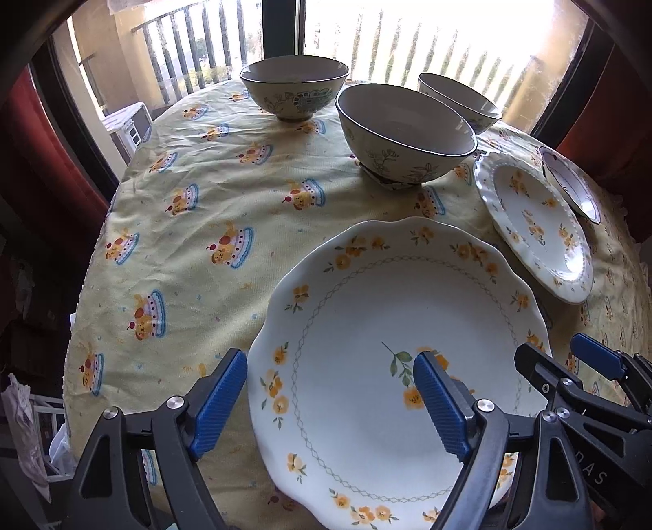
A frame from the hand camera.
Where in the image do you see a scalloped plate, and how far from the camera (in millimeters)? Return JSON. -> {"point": [390, 325], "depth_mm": 161}
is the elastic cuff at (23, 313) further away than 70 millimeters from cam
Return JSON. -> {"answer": null}
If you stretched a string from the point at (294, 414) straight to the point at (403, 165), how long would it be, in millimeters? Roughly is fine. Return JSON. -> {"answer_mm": 179}
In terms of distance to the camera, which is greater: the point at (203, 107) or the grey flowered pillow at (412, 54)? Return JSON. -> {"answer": null}
